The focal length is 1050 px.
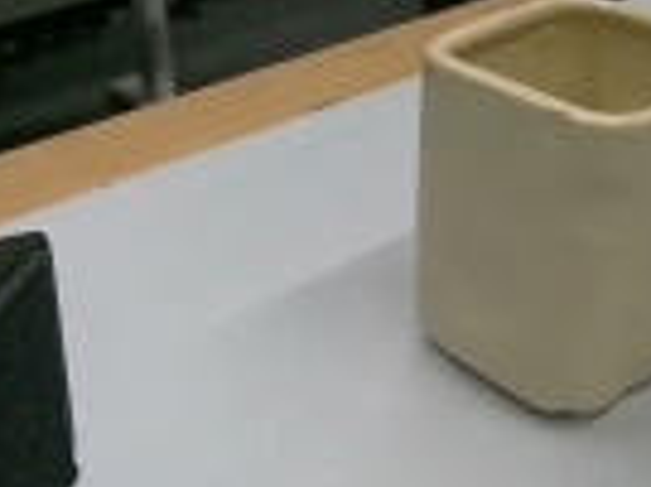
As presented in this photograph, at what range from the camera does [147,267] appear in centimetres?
42.5

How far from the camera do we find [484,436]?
0.329m

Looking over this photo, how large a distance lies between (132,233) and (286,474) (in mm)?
165

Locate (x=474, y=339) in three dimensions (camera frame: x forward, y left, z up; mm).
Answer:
(338, -49, -32)

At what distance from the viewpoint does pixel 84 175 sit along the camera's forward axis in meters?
0.522

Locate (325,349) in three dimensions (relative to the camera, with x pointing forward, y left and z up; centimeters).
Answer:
(37.4, -0.1, -3.8)

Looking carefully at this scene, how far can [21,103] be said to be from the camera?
83.52 inches

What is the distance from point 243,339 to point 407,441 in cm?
8.1

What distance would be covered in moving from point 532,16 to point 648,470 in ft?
0.493

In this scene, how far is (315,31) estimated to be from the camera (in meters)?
2.344

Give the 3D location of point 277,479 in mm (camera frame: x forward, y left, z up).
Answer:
(319, 14, -73)

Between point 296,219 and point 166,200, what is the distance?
63mm

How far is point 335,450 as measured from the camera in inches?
12.89

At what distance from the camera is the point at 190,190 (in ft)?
1.569

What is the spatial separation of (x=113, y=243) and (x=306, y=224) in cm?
8.1

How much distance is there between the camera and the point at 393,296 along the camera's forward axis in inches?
15.72

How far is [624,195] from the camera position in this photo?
0.283 meters
